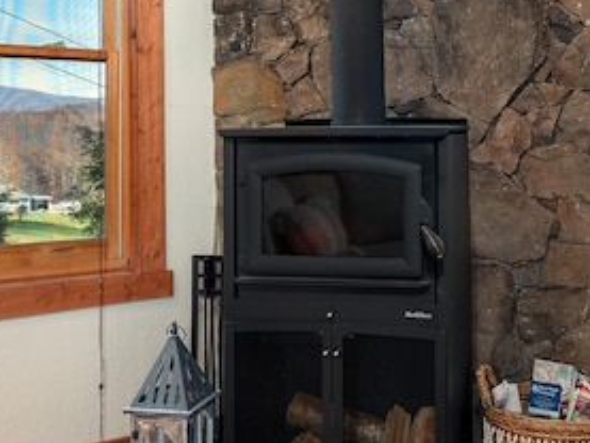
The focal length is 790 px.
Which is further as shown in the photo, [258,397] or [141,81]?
[141,81]

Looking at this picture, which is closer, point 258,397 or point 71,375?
point 258,397

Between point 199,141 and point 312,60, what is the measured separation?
0.53 metres

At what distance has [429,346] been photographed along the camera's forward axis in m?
2.15

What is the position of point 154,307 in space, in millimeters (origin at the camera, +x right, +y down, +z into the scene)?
(-487, 298, 2980)

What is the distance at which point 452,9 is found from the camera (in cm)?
261

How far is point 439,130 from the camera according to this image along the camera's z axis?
6.60 feet

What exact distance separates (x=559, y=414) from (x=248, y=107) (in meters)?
1.50

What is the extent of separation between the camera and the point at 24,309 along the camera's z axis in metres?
2.77

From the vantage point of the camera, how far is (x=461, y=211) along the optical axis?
85.7 inches

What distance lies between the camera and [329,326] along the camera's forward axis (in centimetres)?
218

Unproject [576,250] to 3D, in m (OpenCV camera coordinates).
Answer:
(0.94, 0.10, 2.57)

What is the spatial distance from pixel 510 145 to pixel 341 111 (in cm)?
65

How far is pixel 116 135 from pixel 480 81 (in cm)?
131

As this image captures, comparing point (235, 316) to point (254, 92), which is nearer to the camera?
point (235, 316)

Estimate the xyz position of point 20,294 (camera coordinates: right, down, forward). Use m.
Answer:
(-0.87, 0.23, 2.76)

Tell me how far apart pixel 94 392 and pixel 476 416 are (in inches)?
51.6

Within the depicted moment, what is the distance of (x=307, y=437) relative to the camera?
93.5 inches

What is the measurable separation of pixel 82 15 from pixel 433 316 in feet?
5.48

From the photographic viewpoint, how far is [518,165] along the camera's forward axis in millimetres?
2589

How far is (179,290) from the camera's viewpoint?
9.86 ft
